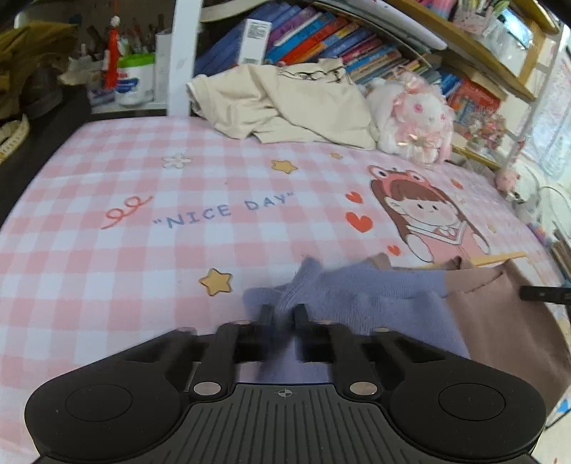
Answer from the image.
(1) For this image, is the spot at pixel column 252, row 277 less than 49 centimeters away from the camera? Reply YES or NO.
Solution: YES
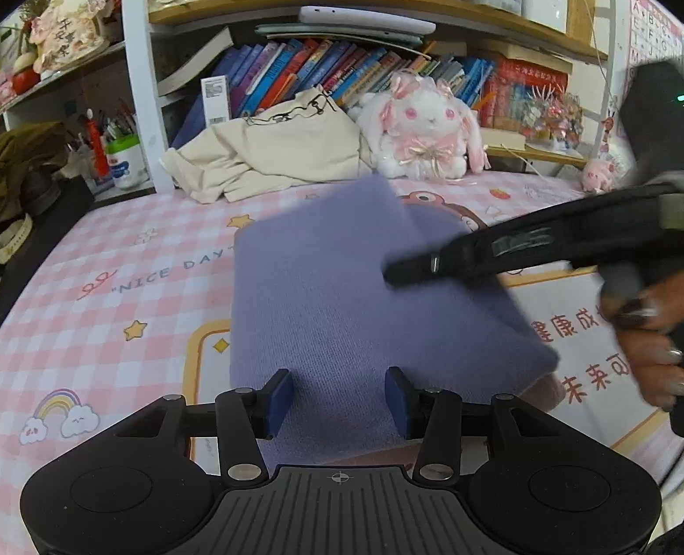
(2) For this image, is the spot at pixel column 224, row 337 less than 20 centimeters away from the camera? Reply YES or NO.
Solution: NO
